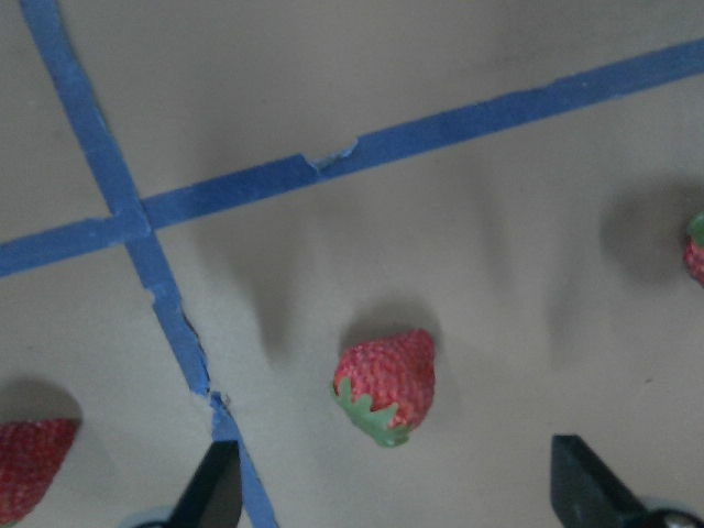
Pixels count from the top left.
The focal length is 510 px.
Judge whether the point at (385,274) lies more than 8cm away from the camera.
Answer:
Yes
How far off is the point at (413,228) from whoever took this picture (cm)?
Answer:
16
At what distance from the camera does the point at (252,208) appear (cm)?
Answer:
15
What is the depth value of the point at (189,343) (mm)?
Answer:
166
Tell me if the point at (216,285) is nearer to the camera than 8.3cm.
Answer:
No
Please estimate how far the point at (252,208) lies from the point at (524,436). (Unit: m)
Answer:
0.13
